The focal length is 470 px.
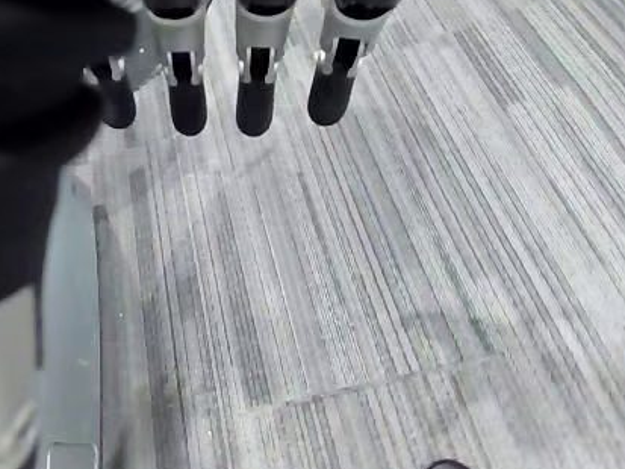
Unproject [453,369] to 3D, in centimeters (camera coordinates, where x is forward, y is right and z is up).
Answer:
(50.5, 13.9, -13.7)

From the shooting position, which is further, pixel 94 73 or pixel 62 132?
pixel 94 73

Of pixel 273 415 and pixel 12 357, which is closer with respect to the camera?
pixel 12 357

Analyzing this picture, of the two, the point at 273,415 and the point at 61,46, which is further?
the point at 273,415

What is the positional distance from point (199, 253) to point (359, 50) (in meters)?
0.498

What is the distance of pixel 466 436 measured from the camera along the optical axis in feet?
1.579

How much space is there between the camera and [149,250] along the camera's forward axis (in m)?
0.621

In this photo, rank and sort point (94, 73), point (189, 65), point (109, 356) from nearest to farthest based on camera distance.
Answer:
point (94, 73), point (189, 65), point (109, 356)

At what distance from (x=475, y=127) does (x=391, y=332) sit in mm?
279

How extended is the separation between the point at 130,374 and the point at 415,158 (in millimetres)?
438

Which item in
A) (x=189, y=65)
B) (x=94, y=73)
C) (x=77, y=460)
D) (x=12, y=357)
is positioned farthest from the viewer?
(x=77, y=460)

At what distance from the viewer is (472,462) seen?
0.472m

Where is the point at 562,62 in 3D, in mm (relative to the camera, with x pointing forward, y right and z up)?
(644, 310, 217)

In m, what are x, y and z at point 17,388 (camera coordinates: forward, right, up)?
(0.080, -0.053, -0.028)

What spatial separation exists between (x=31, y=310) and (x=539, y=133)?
0.628m

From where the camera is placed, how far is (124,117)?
15.3cm

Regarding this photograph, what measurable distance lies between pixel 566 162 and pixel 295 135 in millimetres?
322

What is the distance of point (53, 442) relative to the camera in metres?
0.421

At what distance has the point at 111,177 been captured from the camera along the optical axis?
687 millimetres

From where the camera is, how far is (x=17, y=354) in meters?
0.077

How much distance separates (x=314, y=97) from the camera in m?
0.164

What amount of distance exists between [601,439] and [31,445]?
51.2 centimetres

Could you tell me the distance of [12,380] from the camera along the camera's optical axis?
0.258 feet
